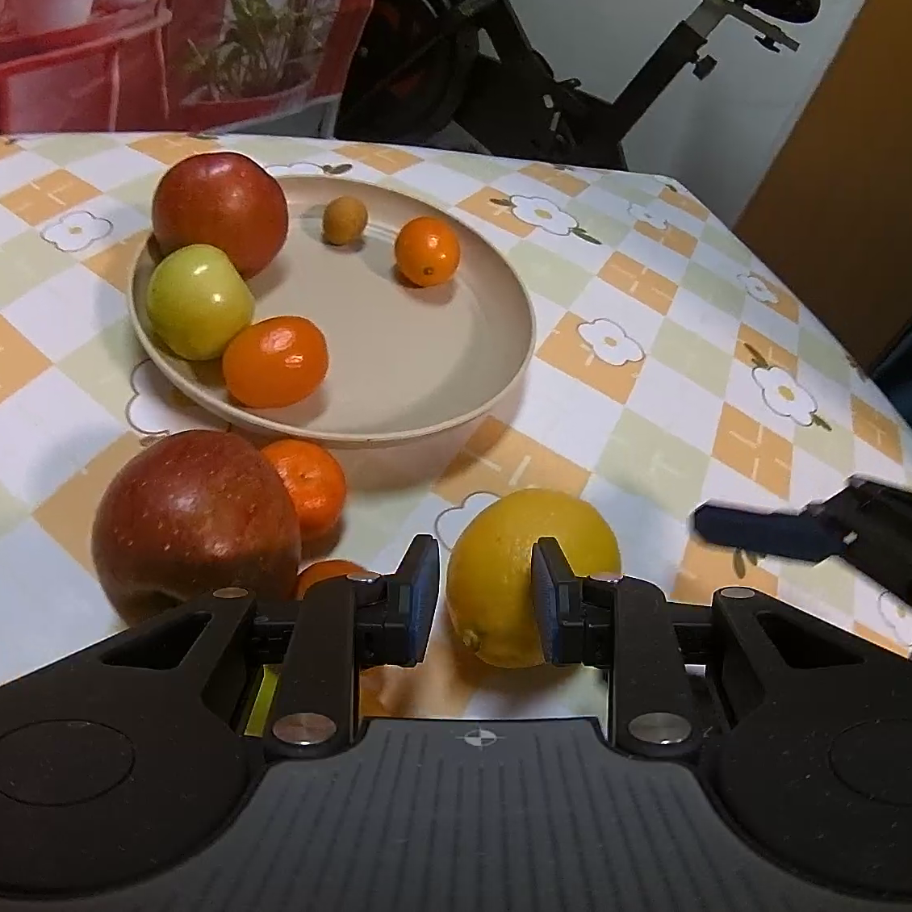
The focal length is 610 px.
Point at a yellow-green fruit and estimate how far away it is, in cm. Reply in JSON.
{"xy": [487, 582], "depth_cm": 16.7}
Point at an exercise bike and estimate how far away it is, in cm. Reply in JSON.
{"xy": [420, 76], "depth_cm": 121.6}
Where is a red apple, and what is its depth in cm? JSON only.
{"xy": [218, 199], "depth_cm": 23.8}
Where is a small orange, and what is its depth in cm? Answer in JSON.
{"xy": [276, 363], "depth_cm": 22.4}
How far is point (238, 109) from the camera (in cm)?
98.5
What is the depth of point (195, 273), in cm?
21.8
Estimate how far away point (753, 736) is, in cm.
5.5
